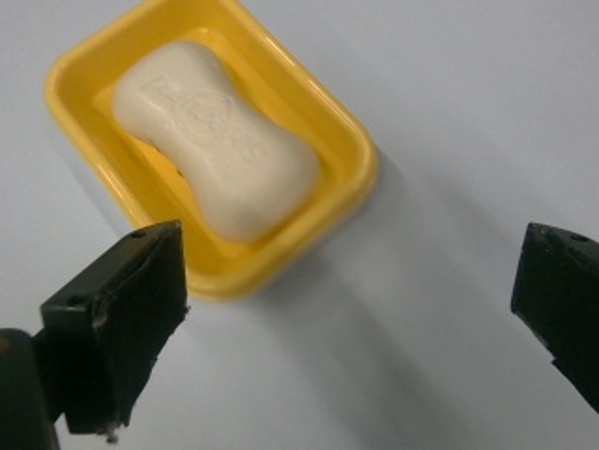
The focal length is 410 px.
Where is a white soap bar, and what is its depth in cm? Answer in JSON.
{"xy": [246, 164], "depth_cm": 15.1}
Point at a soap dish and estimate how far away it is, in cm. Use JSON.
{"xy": [244, 49], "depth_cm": 18.6}
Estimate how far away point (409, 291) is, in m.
0.180
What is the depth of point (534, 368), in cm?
17.1
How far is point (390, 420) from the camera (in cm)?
16.6
